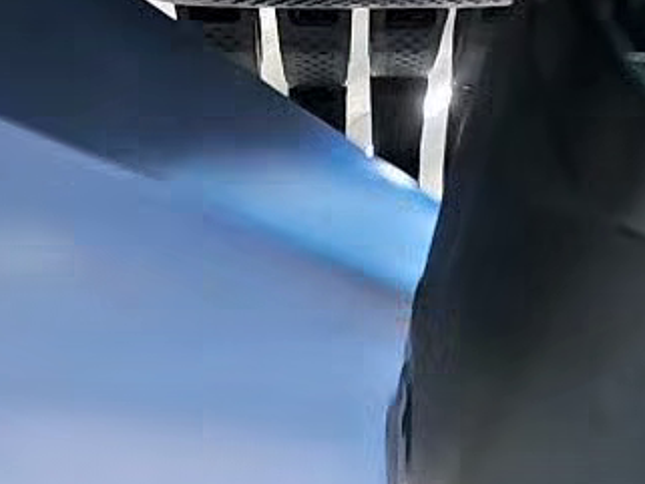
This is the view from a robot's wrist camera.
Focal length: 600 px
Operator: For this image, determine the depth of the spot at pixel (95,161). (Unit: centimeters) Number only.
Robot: 8.8
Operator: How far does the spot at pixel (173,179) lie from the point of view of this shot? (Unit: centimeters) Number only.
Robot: 9.4
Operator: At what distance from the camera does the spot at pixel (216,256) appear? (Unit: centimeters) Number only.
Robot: 10.2
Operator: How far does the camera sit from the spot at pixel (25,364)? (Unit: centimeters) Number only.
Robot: 10.9
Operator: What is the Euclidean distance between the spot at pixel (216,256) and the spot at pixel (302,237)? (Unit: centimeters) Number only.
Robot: 1.5
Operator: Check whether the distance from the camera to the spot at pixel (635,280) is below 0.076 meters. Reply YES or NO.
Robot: YES
